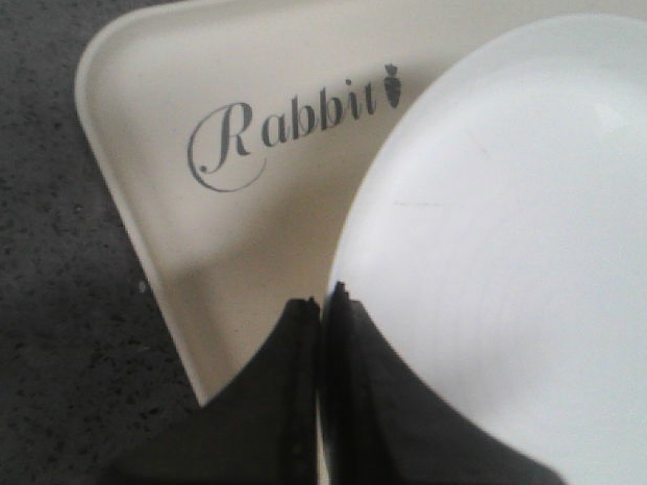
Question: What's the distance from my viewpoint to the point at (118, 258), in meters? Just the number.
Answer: 0.169

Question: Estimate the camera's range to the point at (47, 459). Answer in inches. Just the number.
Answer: 6.0

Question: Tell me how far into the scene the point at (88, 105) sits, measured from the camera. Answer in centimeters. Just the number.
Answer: 16.4

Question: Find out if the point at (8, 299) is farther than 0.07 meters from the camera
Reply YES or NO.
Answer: YES.

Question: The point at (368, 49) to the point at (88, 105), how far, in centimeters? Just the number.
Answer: 11.6

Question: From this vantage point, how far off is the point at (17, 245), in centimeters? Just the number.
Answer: 16.0

